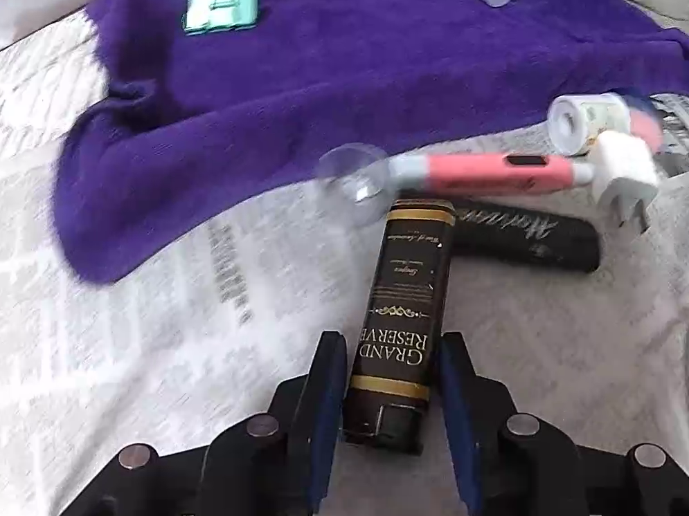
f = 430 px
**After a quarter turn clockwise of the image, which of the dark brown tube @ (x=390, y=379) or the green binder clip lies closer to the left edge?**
the dark brown tube

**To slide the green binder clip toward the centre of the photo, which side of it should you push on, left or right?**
left

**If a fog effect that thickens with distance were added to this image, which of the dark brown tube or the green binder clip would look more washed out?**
the green binder clip

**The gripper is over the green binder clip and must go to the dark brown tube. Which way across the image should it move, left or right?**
right

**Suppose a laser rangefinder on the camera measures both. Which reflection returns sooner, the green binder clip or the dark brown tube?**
the dark brown tube

